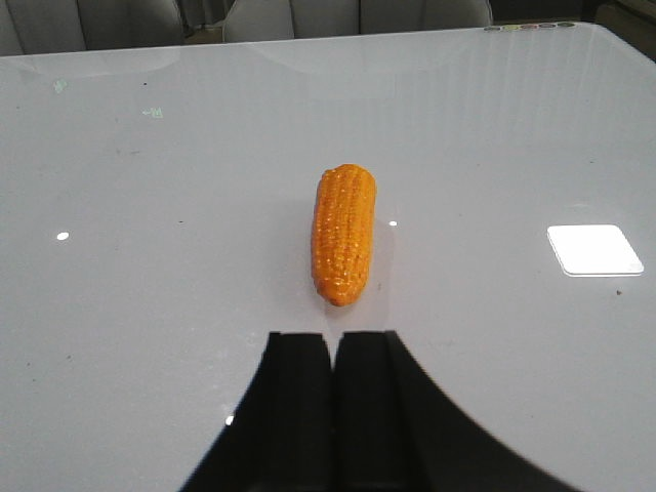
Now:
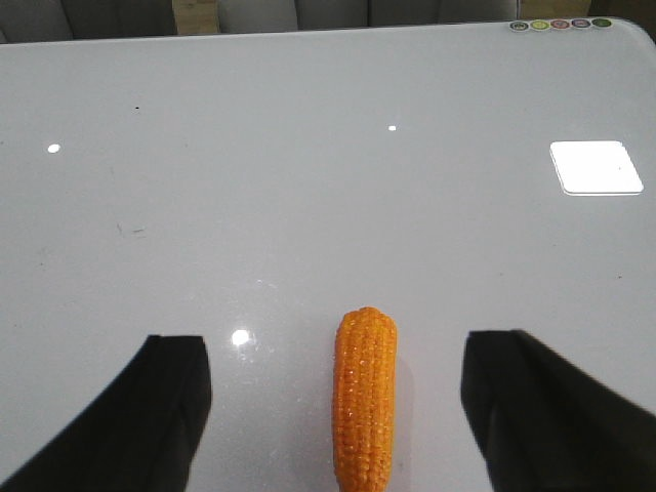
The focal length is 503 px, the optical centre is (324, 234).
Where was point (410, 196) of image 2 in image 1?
[393, 125]
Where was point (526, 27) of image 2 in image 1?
[498, 29]
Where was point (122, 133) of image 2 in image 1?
[128, 98]
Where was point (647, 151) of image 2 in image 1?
[612, 92]
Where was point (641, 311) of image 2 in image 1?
[614, 183]
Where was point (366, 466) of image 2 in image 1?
[342, 258]
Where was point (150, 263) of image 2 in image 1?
[144, 171]
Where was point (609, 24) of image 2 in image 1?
[572, 25]
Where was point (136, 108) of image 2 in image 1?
[144, 84]
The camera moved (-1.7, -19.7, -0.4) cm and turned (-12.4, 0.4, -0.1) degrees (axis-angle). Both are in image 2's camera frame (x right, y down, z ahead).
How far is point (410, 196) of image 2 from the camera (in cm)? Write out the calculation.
Match in image 1: (393, 125)
Lens distortion: small
Corrected for the turn = (393, 125) rotated by (12.4, -0.4, 0.1) degrees = (395, 4)
Disparity in y = 4 - 196 = -192 px
Pixels from centre = 4 - 234 = -230 px
Depth = (focal length * move down - pixels from centre * move ahead) / disparity = (503 * (-19.7) - (-230) * (-0.4)) / (-192) = (-9909.1 - 92) / (-192) = -10001.1 / (-192) = 52.1 cm
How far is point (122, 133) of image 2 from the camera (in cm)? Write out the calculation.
Match in image 1: (128, 98)
Lens distortion: small
Corrected for the turn = (128, 98) rotated by (12.4, -0.4, 0.1) degrees = (107, -29)
Disparity in y = -29 - 133 = -162 px
Pixels from centre = -29 - 234 = -263 px
Depth = (focal length * move down - pixels from centre * move ahead) / disparity = (503 * (-19.7) - (-263) * (-0.4)) / (-162) = (-9909.1 - 105.2) / (-162) = -10014.3 / (-162) = 61.8 cm
